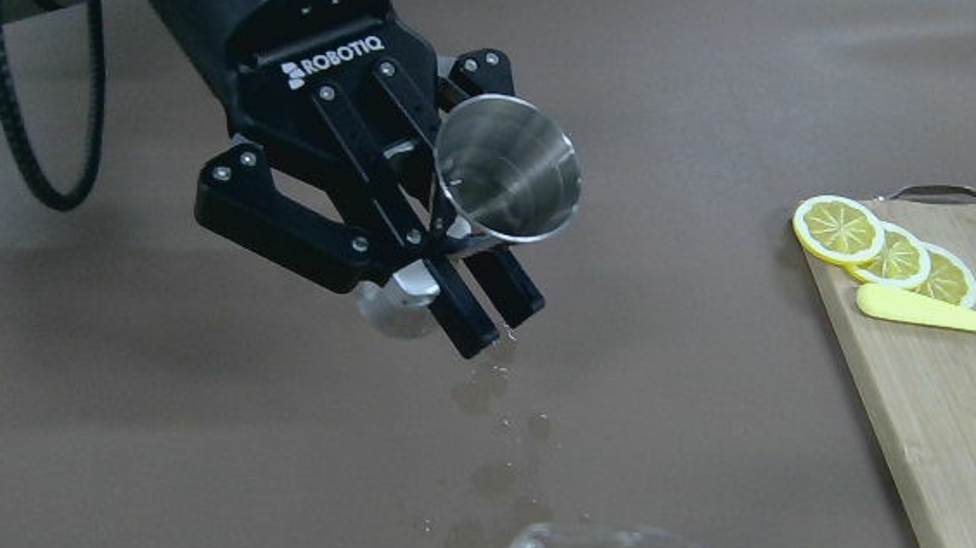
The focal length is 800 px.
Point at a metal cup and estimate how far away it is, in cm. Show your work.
Location: (507, 168)
Edges: (508, 97), (508, 241)
Size in pixels = 241 − 97 = 144 px
Physical size ≈ 4.6 cm
Distance from the camera = focal length × physical size / size in pixels = 800 × 4.6 / 144 = 25.6 cm
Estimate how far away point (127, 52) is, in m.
0.554
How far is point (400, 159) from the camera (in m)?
0.281
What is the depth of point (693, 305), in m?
0.499
